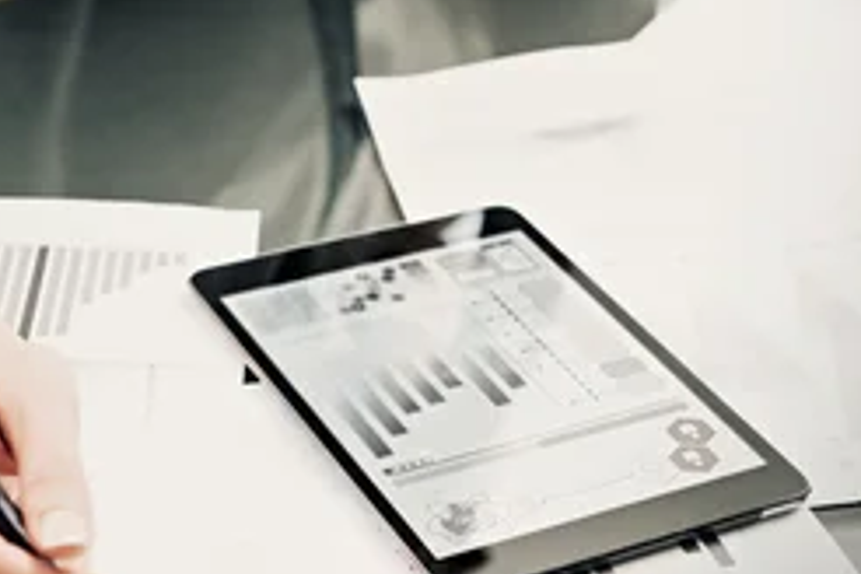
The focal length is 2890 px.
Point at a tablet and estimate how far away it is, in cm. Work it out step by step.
Location: (495, 404)
Edge pixels: (208, 271), (782, 509)
Size in the image = sqrt((782 - 208)^2 + (509 - 271)^2) = 621 px
Physical size ≈ 18.6 cm
Distance from the camera = focal length * physical size / size in the image = 2890 * 18.6 / 621 = 86.6 cm
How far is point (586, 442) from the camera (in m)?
0.851
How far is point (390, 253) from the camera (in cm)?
92.8
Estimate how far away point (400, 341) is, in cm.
88.6
